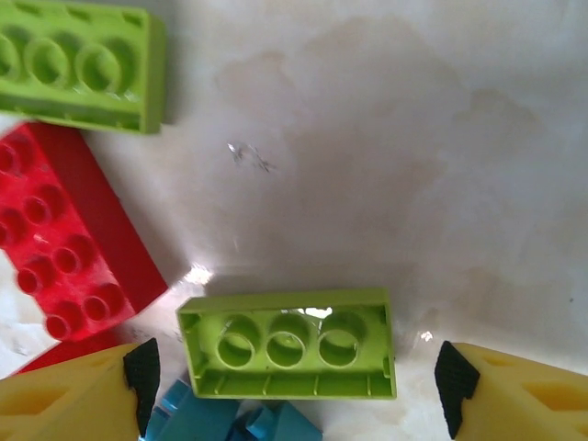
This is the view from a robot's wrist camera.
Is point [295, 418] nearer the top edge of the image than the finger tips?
No.
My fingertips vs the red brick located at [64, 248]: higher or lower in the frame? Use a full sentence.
The fingertips are lower in the frame.
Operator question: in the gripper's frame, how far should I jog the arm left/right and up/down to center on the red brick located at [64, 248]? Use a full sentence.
To line the gripper up with the red brick located at [64, 248] in its own frame, it should move 0.067 m left and 0.021 m up.
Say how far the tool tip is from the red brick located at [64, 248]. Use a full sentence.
The distance separating the red brick located at [64, 248] from the fingertips is 0.073 m.
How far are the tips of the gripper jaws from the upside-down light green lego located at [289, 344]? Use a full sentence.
Measured from the fingertips, the upside-down light green lego located at [289, 344] is 0.021 m away.
